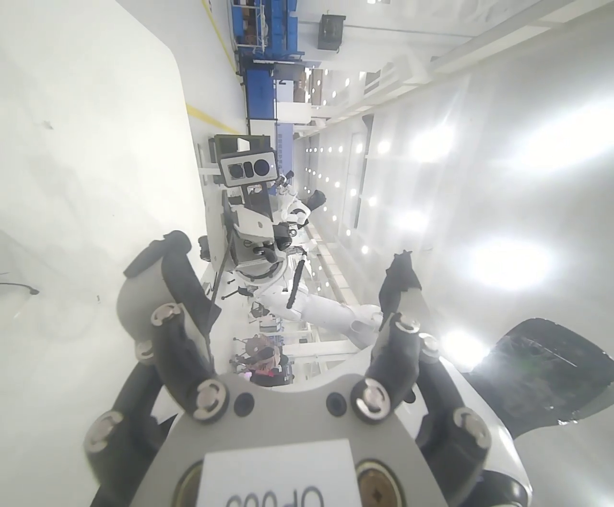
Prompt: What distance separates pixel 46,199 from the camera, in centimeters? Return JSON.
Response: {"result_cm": 22.8}

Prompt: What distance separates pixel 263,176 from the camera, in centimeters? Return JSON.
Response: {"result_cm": 25.0}

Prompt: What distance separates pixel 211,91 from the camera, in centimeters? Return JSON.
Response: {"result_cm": 301.1}

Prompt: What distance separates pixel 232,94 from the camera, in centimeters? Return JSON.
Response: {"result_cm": 423.8}

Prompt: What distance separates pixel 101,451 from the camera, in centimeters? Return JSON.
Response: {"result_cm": 5.9}

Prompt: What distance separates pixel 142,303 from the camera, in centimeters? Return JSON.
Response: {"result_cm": 8.4}

